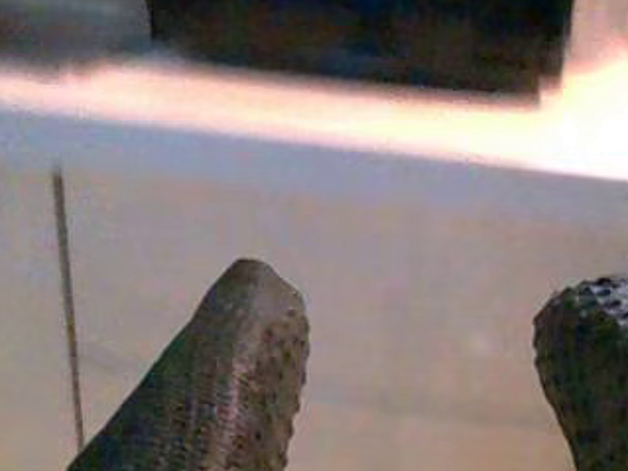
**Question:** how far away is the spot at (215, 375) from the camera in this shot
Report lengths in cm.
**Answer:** About 7.5 cm from the camera.

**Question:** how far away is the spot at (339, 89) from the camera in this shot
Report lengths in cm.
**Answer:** About 51.7 cm from the camera.

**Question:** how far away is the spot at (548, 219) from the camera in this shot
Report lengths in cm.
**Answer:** About 40.6 cm from the camera.

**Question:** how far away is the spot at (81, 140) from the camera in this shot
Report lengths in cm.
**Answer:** About 44.6 cm from the camera.

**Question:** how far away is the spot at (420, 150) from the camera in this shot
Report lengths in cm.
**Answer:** About 41.4 cm from the camera.

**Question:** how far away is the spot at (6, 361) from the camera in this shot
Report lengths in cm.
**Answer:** About 52.1 cm from the camera.

